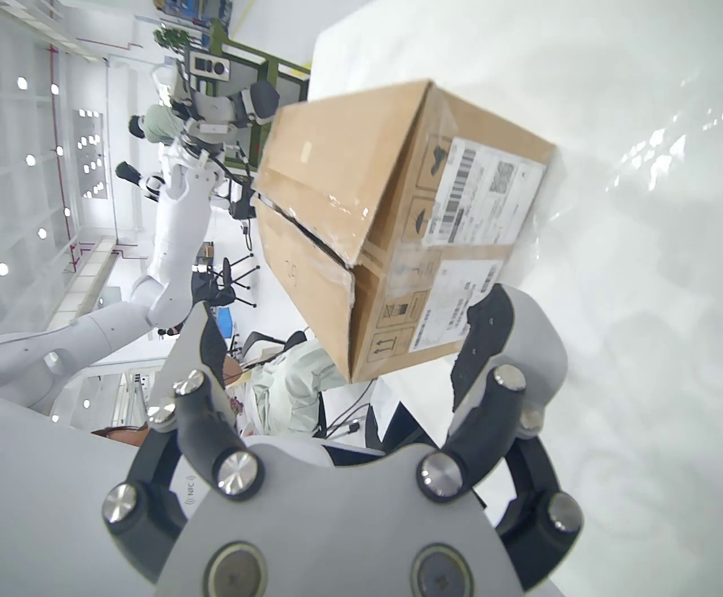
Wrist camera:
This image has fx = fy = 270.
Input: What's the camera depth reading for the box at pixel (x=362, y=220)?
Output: 182 mm
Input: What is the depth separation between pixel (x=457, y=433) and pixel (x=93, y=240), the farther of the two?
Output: 5050 mm
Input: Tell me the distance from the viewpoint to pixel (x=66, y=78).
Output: 4229 mm
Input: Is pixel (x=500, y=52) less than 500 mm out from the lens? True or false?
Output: true
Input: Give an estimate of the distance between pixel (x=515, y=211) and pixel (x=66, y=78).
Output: 7466 mm
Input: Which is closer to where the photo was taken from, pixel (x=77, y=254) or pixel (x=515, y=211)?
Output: pixel (x=515, y=211)
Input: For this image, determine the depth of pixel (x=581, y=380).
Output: 220 mm
